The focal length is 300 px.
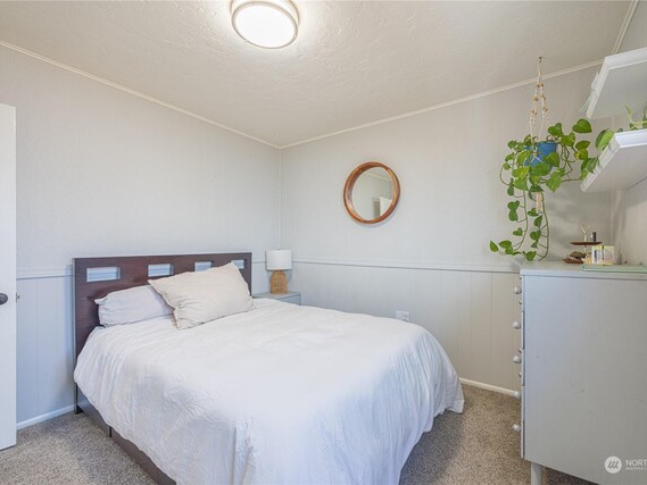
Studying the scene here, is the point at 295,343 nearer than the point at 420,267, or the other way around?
the point at 295,343

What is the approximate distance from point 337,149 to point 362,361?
2509mm

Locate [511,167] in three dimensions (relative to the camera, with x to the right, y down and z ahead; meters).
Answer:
(1.32, -0.53, 2.09)

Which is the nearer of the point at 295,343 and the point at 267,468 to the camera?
the point at 267,468

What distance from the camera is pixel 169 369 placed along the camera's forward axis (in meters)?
1.38

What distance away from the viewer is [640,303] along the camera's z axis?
1.15 m

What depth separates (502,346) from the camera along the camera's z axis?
237 cm

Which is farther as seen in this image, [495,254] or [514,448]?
[495,254]

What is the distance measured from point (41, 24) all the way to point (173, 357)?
2043 millimetres

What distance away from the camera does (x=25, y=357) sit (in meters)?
1.97

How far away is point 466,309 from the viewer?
99.5 inches

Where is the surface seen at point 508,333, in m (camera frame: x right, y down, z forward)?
(1.46, 0.72, 2.34)

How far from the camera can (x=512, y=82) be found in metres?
2.27

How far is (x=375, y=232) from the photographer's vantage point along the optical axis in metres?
3.05

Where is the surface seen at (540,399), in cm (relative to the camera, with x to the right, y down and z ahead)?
(98, 71, 133)

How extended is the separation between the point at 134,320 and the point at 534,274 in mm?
2445

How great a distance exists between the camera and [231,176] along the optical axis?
324cm

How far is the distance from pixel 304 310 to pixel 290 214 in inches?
62.2

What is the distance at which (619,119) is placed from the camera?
6.23 feet

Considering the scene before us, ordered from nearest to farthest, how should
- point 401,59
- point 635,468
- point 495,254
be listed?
point 635,468
point 401,59
point 495,254

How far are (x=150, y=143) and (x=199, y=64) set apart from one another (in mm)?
893

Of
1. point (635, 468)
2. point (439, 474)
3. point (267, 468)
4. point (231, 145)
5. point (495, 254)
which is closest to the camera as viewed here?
point (267, 468)

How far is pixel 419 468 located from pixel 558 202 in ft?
6.56
